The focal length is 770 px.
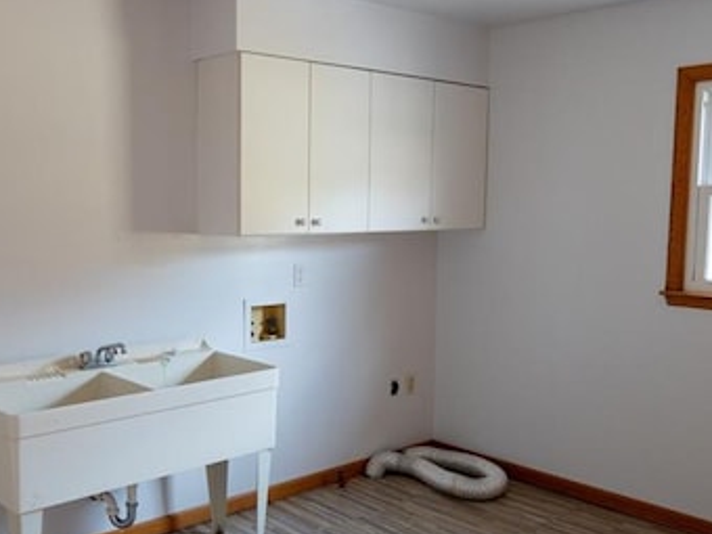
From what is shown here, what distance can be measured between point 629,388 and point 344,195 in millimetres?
1685

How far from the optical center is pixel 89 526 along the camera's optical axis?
3182 millimetres

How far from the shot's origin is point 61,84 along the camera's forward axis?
119 inches

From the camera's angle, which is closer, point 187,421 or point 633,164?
point 187,421

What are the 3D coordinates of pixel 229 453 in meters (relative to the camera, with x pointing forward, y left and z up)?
(3.07, 0.51, -0.75)

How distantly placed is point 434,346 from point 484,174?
3.49 feet

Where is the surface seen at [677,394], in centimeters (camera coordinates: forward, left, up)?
(378, -148, -60)

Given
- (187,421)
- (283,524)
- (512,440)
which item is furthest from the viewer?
(512,440)

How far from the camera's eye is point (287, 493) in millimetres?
3962

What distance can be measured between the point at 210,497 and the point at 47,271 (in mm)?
1281

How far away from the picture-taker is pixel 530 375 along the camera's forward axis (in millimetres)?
4327

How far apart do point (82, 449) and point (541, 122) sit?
2.88 metres

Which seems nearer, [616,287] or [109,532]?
[109,532]

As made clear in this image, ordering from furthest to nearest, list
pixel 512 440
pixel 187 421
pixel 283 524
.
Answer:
pixel 512 440 > pixel 283 524 > pixel 187 421

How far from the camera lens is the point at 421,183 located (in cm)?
409

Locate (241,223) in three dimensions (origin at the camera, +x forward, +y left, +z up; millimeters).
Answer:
(3275, 491, 187)

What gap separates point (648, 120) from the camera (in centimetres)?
382

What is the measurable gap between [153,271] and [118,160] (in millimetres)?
509

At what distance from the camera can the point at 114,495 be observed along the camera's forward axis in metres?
3.23

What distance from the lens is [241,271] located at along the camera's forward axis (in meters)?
3.70

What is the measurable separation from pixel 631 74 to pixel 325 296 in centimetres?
181

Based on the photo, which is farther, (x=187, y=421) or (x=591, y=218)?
(x=591, y=218)

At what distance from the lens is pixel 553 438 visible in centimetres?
424
